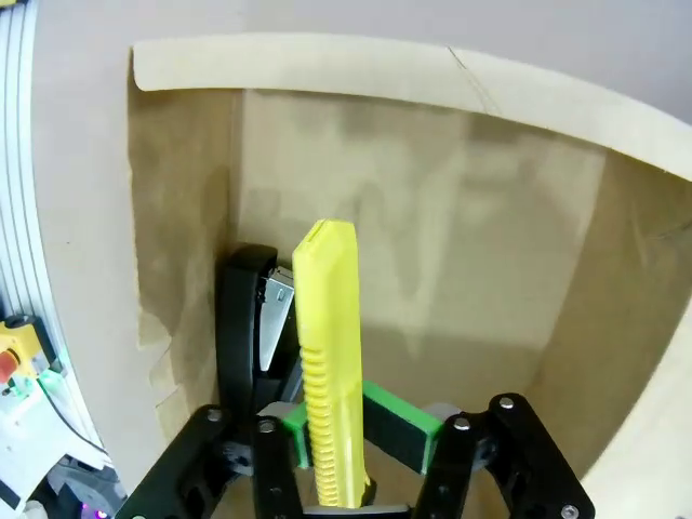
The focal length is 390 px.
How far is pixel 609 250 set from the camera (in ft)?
0.493

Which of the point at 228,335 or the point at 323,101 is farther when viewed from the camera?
the point at 228,335

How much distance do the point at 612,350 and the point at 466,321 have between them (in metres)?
0.082

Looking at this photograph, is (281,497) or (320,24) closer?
(281,497)

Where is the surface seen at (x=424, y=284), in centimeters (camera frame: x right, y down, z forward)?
(4.0, 0.9, 19.6)

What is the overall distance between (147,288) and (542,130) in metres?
0.177

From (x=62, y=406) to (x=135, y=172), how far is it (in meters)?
0.618

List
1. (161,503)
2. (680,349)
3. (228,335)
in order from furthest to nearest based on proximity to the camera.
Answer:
(228,335)
(680,349)
(161,503)

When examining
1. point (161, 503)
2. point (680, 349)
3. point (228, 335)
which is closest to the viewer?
point (161, 503)

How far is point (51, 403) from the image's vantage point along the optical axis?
47.3cm

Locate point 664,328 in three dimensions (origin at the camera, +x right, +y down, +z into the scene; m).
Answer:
(0.112, 0.022, 0.104)

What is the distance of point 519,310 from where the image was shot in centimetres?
19.5

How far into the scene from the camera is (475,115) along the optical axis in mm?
162

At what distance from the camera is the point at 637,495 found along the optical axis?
0.140 m

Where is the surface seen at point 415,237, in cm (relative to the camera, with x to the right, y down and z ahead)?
(3.4, -1.4, 18.8)

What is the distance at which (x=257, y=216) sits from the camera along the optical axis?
0.632 feet

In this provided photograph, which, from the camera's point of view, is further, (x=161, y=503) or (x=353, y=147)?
(x=353, y=147)

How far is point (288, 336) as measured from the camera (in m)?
0.200

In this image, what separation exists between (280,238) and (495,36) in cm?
14.2

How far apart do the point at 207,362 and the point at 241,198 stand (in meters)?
0.085

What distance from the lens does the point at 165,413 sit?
14.8 centimetres

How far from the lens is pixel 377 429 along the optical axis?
0.125 meters

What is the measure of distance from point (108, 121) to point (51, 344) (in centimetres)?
44.7
